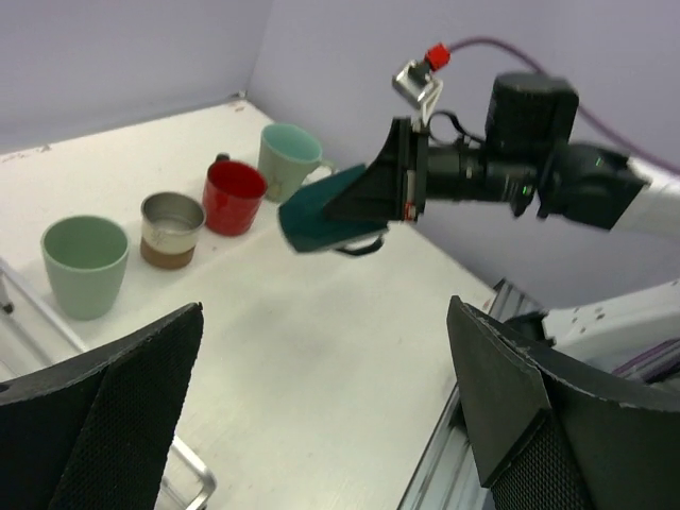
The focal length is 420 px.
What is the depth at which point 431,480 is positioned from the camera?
19.66 inches

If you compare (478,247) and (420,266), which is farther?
(478,247)

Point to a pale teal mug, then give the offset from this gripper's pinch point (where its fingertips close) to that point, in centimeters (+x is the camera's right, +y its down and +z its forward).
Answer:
(289, 157), offset (-9.3, -20.2, 58.1)

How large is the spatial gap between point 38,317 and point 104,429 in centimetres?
44.8

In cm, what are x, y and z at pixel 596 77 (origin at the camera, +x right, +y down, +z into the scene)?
(38.8, -28.2, 63.7)

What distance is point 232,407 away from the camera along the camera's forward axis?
1.533ft

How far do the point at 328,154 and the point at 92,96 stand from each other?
1.533 ft

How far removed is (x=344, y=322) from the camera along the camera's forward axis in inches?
24.40

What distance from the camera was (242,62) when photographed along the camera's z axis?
2.941 ft

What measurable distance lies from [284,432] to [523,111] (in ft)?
1.36

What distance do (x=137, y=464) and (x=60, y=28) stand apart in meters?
0.66

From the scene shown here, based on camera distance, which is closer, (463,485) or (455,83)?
(463,485)

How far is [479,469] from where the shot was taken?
3.88 inches

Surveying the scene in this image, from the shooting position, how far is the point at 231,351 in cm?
51.3

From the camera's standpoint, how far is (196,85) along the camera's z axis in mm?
826

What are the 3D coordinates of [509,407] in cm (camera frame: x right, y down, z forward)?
(2.8, 2.5, 7.0)

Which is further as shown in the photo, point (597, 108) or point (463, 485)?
point (597, 108)

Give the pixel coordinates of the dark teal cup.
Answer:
(321,208)

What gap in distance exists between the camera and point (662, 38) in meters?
0.58
